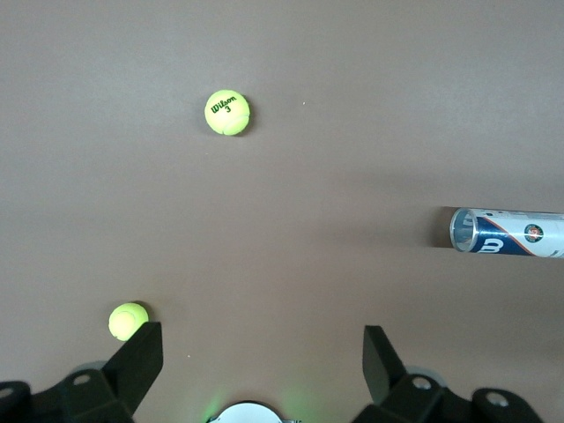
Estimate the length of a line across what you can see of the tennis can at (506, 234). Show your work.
Real size ≈ 7.0 cm
Opposite edges: (505, 254), (508, 211)
Apparent size = √((508 − 505)² + (254 − 211)²) = 43 px
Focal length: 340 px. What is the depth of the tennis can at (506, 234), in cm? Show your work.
Distance = focal length × real size ÷ apparent size = 340 × 7.0 ÷ 43 = 55.3 cm
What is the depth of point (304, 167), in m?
0.588
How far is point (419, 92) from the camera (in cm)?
55.4
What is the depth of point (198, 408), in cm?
71.5
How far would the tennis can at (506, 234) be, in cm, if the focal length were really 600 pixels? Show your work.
Distance = focal length × real size ÷ apparent size = 600 × 7.0 ÷ 43 = 97.7 cm
